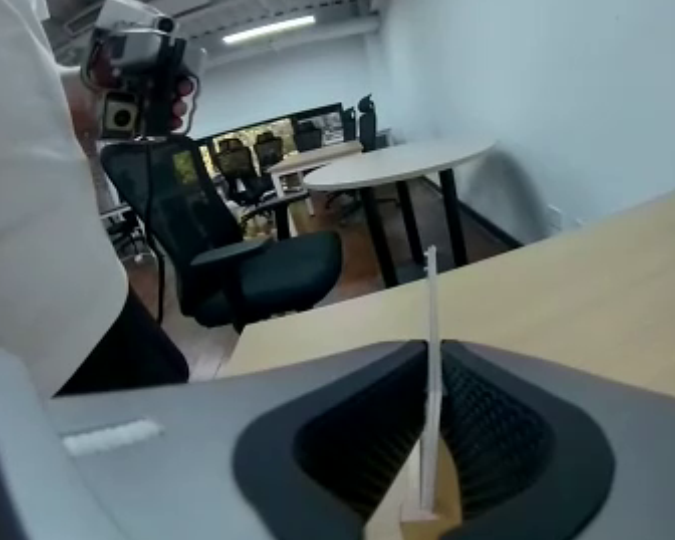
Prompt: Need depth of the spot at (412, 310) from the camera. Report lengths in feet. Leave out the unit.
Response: 1.1

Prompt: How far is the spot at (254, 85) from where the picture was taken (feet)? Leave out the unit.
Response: 15.6

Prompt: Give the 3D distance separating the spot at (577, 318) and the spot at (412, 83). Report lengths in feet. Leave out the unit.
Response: 11.3

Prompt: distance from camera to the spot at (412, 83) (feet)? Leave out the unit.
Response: 9.5

